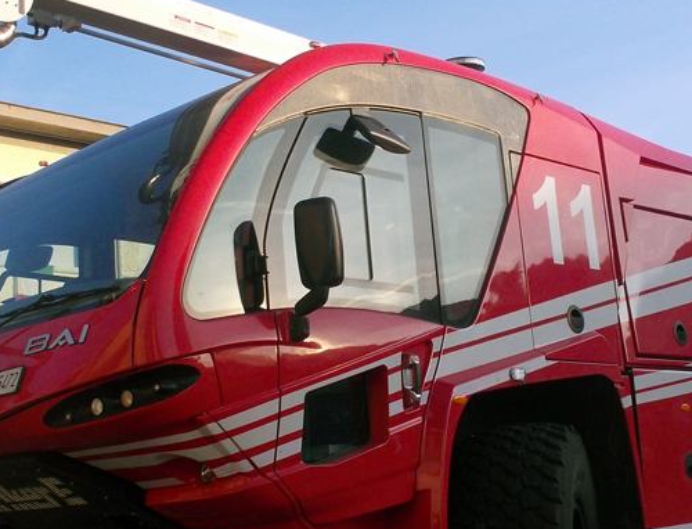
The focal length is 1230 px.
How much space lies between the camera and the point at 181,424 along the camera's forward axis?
4.54m

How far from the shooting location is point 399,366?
515 centimetres

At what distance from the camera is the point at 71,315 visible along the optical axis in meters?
4.77

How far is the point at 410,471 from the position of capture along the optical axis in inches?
200

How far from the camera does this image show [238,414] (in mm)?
4630

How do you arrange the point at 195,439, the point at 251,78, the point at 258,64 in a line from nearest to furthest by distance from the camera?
the point at 195,439, the point at 251,78, the point at 258,64

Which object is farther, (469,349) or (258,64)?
(258,64)

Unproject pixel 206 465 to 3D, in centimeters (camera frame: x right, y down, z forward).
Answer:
(-53, 77, 467)

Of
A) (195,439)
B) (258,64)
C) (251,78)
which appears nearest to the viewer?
(195,439)

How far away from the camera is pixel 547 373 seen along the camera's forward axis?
586 centimetres

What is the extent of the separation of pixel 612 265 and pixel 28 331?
3.22m

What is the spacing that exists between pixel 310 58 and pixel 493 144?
1150 mm

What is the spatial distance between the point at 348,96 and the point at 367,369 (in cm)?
125

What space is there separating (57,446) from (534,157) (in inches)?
115

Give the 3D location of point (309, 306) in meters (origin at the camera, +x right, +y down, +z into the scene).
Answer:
(-0.14, 0.16, 4.78)

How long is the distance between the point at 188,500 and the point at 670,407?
3.08m

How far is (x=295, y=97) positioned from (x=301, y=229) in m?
0.89

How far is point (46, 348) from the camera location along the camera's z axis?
4738 mm

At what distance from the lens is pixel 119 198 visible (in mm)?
5212

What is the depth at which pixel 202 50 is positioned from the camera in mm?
9281

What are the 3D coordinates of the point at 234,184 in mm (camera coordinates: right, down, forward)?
(-450, -321, 4967)

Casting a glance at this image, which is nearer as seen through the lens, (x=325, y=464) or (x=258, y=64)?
(x=325, y=464)

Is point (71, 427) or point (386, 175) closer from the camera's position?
point (71, 427)
